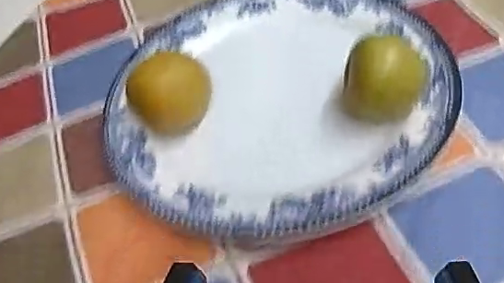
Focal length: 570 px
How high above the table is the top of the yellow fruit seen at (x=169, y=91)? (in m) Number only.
0.046
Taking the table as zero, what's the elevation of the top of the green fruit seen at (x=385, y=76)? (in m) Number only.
0.048
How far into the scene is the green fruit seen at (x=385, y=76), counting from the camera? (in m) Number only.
0.305
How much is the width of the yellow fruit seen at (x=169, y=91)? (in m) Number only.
0.048
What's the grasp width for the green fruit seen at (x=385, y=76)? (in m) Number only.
0.045
